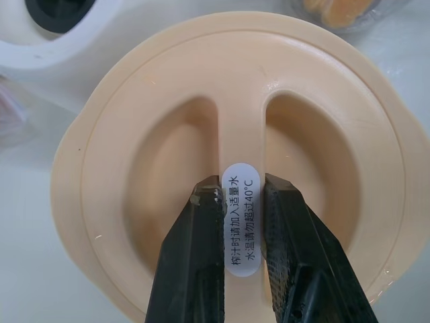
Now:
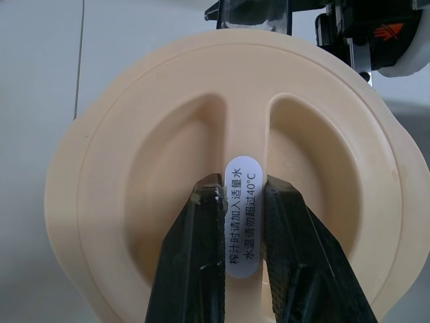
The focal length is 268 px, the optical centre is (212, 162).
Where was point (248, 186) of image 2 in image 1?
moved
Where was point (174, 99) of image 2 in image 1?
moved
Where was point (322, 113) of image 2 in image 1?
moved
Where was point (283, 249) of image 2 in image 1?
on the gripper
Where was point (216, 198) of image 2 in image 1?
on the gripper
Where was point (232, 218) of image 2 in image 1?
moved
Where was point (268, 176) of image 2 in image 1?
moved
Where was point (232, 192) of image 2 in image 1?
moved
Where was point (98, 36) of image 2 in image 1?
out of view
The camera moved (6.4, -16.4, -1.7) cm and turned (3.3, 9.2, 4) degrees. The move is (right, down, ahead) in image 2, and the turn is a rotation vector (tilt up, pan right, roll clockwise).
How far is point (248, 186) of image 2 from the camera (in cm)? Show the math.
In image 1: it moved, so can't triangulate
Estimated depth ≈ 9.3 cm
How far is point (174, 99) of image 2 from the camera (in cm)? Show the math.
In image 1: it moved, so can't triangulate
Estimated depth ≈ 10.1 cm
